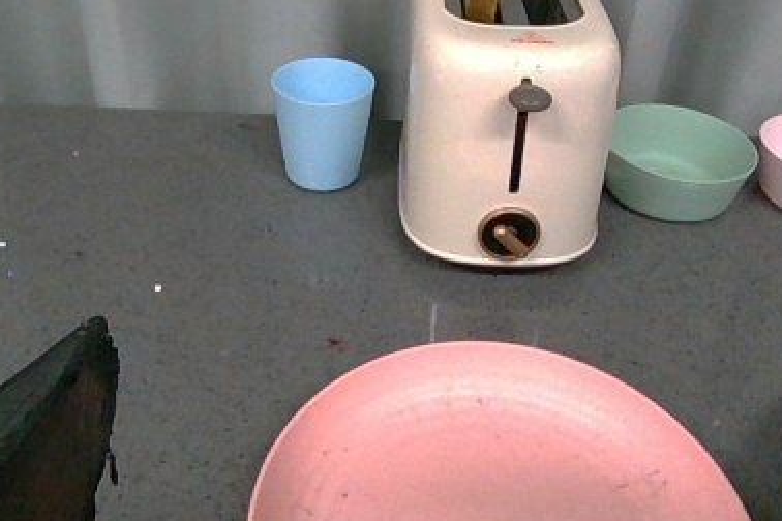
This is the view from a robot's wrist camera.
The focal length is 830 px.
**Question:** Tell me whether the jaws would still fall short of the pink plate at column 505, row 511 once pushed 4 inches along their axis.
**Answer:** Yep.

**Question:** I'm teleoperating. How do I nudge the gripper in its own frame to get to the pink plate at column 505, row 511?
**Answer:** The gripper should go 0.054 meters to the right, 0.280 meters down and 0.194 meters forward.

